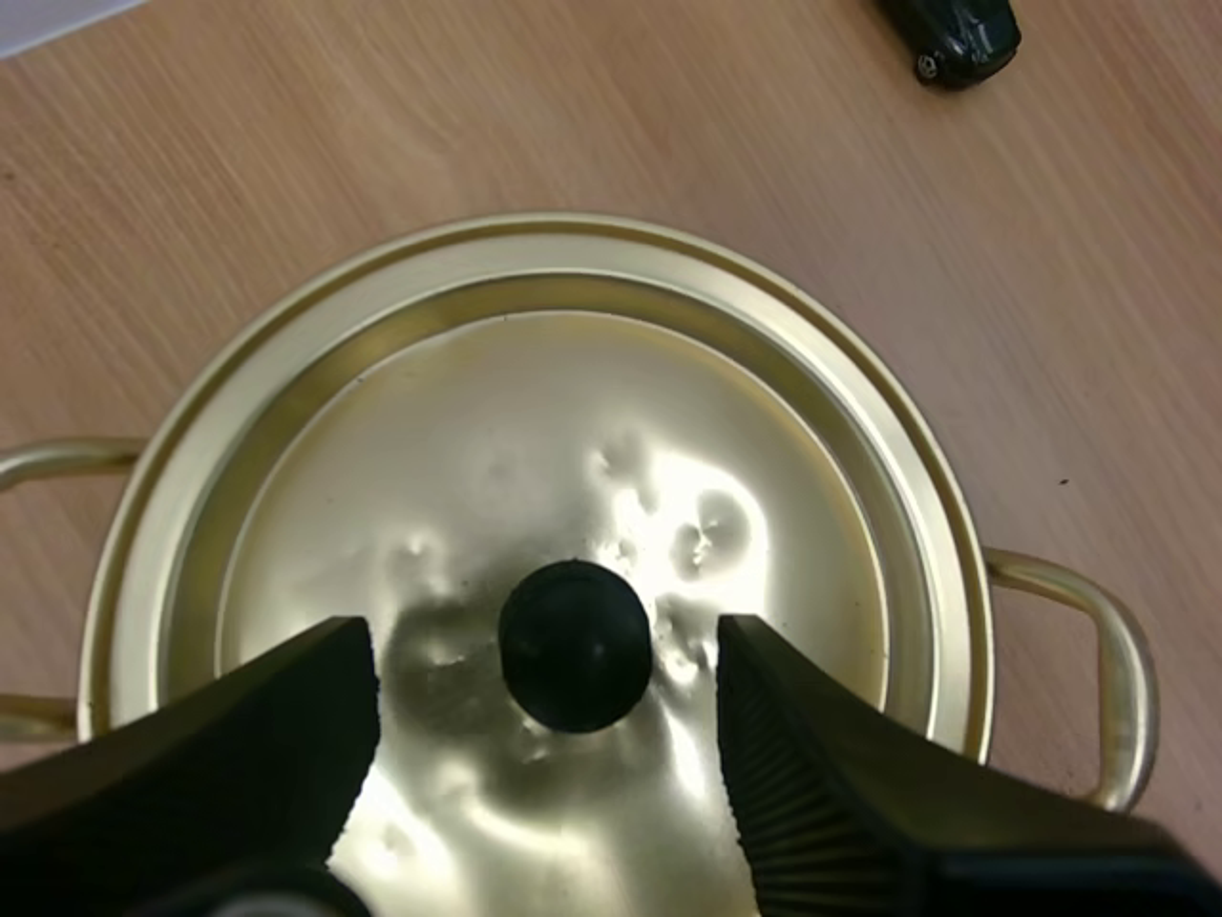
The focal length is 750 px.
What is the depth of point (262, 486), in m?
0.146
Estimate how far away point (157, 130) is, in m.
0.222
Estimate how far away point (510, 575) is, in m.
0.143
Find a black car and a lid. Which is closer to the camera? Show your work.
Black car: pixel (965, 39), depth ≈ 23.4 cm
Lid: pixel (499, 400), depth ≈ 15.3 cm
Comparison: 15.3 < 23.4
Answer: lid
